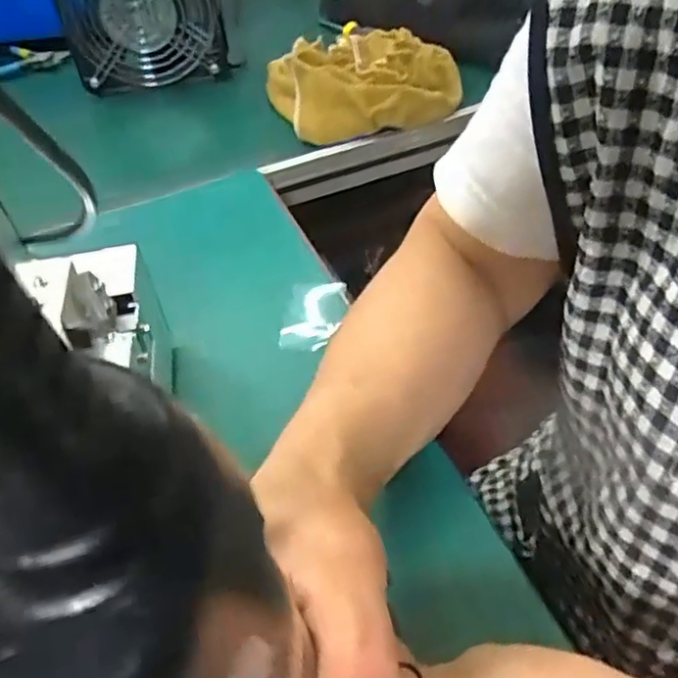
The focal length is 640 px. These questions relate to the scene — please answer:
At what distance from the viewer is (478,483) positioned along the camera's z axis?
53.1cm

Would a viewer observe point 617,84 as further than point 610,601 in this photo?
No

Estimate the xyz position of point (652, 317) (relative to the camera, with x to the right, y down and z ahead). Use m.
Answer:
(0.120, -0.008, 0.246)

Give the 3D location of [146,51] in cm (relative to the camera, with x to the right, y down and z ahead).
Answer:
(-19.2, -28.6, 62.5)

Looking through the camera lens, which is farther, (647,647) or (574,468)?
(574,468)

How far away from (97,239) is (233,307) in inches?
5.27

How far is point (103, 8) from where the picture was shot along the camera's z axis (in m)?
0.597

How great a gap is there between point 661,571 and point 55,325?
27.8 cm

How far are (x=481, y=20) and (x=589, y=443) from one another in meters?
0.452

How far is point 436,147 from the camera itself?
0.604 meters

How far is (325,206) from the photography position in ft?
1.987

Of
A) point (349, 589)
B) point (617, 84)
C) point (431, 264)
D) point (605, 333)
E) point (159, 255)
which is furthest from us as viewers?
point (159, 255)

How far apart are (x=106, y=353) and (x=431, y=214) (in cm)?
18.1

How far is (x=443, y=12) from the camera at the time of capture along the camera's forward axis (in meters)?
0.611

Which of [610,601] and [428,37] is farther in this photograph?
[428,37]

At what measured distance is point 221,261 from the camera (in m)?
0.564

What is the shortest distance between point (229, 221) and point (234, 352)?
123 millimetres

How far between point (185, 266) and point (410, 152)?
0.762ft

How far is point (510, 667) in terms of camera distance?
211mm

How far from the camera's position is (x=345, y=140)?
54.6 centimetres

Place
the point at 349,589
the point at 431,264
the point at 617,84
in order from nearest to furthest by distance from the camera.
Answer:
the point at 349,589 → the point at 617,84 → the point at 431,264

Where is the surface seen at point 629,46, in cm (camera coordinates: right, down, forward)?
(9.9, -10.0, 21.6)

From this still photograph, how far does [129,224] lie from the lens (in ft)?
1.685
